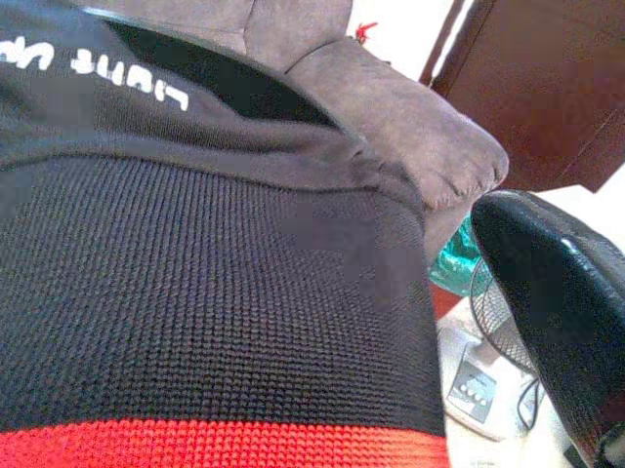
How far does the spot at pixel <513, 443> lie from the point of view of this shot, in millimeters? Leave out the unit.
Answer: 925
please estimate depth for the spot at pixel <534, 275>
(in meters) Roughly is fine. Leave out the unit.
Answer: 0.08
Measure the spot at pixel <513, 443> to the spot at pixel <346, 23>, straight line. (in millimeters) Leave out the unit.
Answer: 1104
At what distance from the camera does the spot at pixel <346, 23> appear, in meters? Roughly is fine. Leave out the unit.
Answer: 1.01
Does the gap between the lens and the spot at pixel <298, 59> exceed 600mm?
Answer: Yes
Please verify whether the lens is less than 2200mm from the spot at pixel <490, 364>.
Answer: Yes
